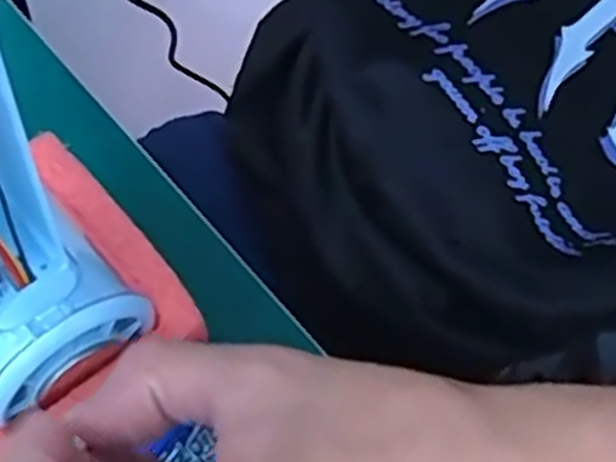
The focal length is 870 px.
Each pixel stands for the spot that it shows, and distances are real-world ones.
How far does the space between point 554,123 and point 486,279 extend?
0.066m

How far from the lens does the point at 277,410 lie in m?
0.178

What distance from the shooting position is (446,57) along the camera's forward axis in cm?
31.6

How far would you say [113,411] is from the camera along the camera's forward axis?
0.191 meters

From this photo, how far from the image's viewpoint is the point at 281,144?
0.415m

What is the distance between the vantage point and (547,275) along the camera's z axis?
321 mm

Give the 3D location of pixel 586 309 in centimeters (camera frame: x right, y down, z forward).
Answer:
(9.9, 2.9, 31.8)

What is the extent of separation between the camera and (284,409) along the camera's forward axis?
0.581 ft

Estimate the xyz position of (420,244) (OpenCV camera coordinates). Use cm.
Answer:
(4.4, 0.6, 34.9)

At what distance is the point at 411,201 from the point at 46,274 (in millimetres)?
159

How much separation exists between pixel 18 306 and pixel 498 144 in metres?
0.178

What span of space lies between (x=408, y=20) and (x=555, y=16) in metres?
0.054

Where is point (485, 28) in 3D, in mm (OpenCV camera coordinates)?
(59, -68, 298)

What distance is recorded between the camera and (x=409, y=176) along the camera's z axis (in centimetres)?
34.2

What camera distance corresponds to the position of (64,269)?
9.18 inches

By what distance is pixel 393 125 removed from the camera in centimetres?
34.0

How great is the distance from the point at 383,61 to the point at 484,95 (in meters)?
0.041
